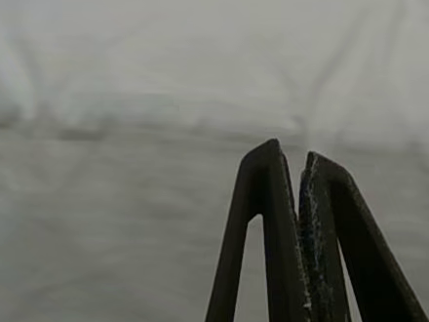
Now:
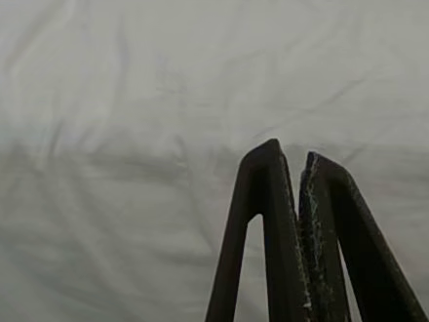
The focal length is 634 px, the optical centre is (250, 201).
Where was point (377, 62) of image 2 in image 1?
out of view
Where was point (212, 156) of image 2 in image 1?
out of view
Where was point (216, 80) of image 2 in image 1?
out of view
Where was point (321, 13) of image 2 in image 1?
out of view
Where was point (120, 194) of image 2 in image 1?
out of view
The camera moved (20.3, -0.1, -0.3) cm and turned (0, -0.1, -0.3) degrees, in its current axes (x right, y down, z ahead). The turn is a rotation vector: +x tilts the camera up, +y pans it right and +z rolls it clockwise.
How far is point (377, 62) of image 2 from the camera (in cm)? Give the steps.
Same point in image 1: out of view, so can't triangulate
Depth ≈ 31.7 cm
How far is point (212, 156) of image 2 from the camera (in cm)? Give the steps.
Same point in image 1: out of view, so can't triangulate
Depth ≈ 31.2 cm
